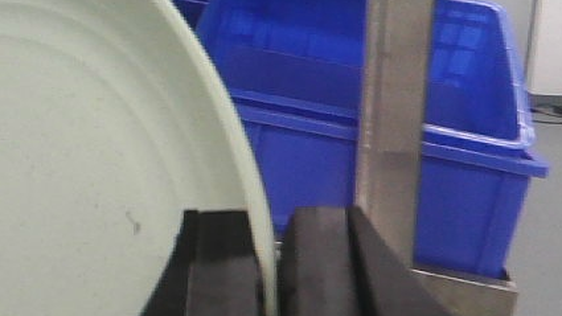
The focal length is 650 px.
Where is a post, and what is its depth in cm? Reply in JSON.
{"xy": [406, 5], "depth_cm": 65.9}
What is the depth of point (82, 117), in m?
0.162
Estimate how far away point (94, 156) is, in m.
0.160
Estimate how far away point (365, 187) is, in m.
0.705
